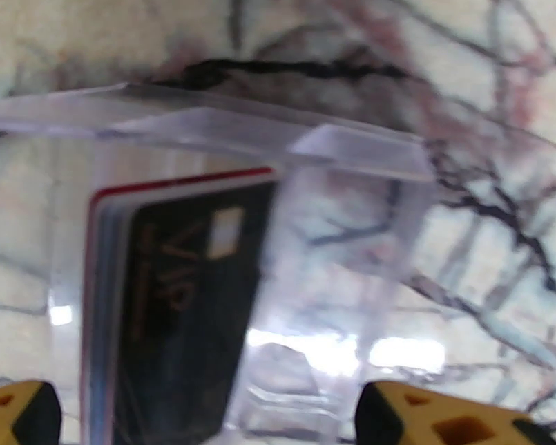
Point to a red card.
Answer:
(180, 183)

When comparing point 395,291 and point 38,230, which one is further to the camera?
point 395,291

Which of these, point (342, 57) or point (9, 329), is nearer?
point (342, 57)

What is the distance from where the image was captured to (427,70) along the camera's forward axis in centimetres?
13.0

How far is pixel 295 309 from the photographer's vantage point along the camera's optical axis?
0.503 ft

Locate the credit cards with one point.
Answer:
(187, 323)

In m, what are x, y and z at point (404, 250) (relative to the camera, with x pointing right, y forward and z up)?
(0.043, 0.150, -0.010)

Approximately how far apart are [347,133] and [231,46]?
0.139ft

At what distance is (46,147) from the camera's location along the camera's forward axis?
4.93 inches

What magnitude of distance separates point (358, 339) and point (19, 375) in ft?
0.430

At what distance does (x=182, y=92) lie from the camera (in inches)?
4.91

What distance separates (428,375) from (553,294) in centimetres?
6.5

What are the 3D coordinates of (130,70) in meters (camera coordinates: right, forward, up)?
(-0.041, 0.121, 0.043)

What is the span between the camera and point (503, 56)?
0.131 meters

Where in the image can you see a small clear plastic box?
[1,226]

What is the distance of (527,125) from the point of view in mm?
140

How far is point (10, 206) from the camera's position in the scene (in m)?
0.130

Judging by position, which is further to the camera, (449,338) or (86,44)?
(449,338)

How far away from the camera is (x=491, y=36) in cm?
12.8
